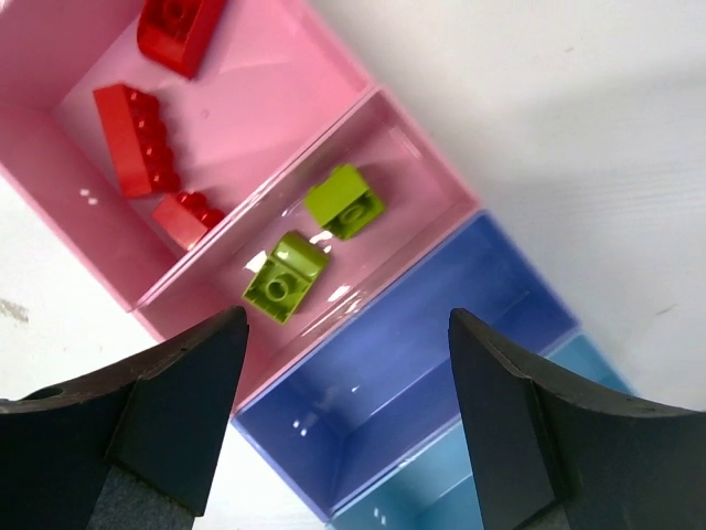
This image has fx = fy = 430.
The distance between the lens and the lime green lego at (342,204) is 0.218 m.
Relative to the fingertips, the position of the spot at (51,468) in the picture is lower.
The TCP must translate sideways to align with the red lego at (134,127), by 0.125 m left.
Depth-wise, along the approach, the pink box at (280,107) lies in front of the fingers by 0.164 m.
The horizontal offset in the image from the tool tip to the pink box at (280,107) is 0.046 m left.
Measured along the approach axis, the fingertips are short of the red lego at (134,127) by 0.132 m.
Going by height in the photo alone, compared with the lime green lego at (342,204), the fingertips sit lower.
